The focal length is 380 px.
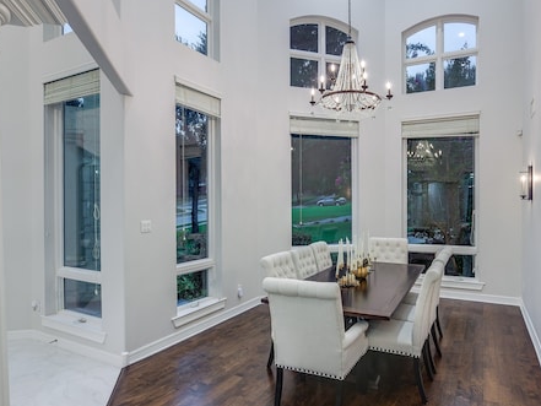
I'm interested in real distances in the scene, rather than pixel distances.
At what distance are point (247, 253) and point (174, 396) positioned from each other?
2347mm

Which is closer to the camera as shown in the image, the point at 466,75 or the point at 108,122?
the point at 108,122

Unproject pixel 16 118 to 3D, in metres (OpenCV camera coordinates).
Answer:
(-2.74, -0.93, 4.54)

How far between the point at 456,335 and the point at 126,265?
3545 mm

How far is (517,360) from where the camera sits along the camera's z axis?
3408 mm

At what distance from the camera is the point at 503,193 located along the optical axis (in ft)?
17.0

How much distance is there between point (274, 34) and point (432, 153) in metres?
3.05

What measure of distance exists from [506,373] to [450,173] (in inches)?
130

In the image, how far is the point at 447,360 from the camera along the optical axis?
3.51 meters

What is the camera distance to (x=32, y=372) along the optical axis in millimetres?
3823

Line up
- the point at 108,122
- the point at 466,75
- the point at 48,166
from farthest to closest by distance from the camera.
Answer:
1. the point at 466,75
2. the point at 48,166
3. the point at 108,122

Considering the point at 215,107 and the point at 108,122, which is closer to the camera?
the point at 108,122

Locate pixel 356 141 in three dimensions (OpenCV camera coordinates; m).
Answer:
(1.42, -1.01, 6.10)

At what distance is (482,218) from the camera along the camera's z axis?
17.6 feet

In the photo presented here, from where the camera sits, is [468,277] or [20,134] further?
[468,277]

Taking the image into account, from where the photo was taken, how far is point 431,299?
120 inches

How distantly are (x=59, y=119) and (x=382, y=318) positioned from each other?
13.2 feet

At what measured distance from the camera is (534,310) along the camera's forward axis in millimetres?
3866

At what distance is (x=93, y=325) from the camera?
4.17 meters

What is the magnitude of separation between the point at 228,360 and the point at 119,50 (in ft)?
9.67

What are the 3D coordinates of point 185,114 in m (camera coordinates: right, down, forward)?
(-0.95, -1.02, 4.53)

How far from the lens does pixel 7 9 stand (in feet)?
4.80

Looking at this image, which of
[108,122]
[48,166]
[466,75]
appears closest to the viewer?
[108,122]
